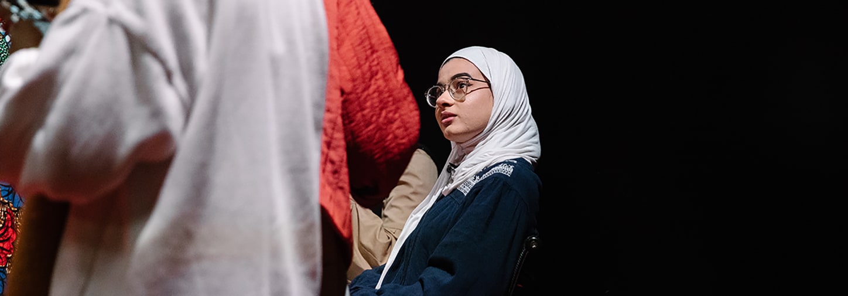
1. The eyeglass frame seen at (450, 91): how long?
16 centimetres
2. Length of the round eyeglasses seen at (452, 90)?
15 centimetres
